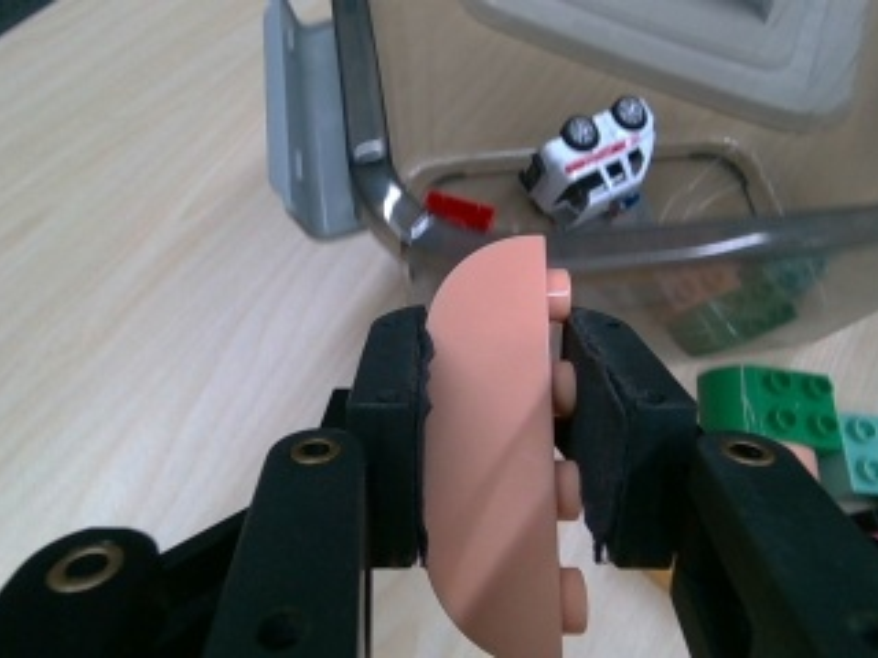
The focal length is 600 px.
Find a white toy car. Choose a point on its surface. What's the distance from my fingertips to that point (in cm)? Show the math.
Where the fingertips would meet: pixel (494, 368), depth: about 11.4 cm
White toy car: pixel (583, 174), depth: about 26.1 cm
Forward = object depth - fingertip depth = 26.1 - 11.4 = 14.7 cm
Right of the fingertips: about 5.2 cm
Down from the fingertips: about -7.6 cm
Distance = sqrt(forward^2 + right^2 + down^2) = sqrt(14.7^2 + 5.2^2 + (-7.6)^2) = 17.3 cm
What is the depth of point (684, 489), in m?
0.076
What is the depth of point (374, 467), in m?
0.078
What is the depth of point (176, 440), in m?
0.240
